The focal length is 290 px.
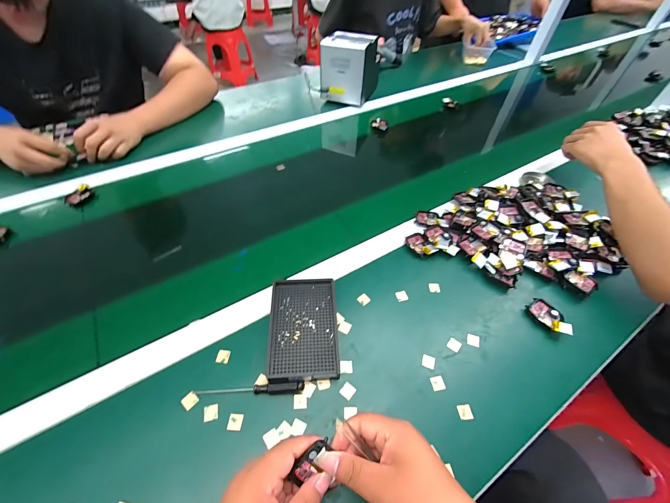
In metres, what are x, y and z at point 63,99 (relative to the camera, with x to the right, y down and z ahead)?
(-0.693, -0.388, 0.727)

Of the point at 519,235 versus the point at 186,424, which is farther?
the point at 519,235

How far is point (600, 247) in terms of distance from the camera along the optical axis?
0.486m

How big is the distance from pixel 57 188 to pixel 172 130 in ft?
0.971

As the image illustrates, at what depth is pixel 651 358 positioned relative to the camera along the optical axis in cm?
53.8

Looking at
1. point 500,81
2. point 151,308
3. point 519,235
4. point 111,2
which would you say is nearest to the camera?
point 151,308

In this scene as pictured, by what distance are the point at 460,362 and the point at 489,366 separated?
1.54 inches

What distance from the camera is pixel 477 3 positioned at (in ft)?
4.173

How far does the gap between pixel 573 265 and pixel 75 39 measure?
115.0 cm

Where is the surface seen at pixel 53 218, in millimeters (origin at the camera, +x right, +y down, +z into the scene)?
(-541, -63, 549)

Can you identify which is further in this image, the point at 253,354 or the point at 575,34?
the point at 575,34

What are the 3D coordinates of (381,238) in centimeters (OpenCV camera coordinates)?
(8.4, -2.3, 51.1)

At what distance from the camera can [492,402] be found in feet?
1.155

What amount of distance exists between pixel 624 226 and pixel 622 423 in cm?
54.9

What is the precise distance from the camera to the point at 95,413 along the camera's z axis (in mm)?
329

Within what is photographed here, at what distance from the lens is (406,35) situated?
113.1cm

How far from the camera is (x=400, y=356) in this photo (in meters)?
0.384

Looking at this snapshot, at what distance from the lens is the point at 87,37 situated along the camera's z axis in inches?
27.29

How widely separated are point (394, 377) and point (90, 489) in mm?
344

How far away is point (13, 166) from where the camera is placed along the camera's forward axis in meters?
0.568

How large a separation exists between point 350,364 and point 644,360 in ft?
1.962

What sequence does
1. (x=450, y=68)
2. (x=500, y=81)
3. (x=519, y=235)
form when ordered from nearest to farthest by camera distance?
(x=519, y=235) < (x=450, y=68) < (x=500, y=81)
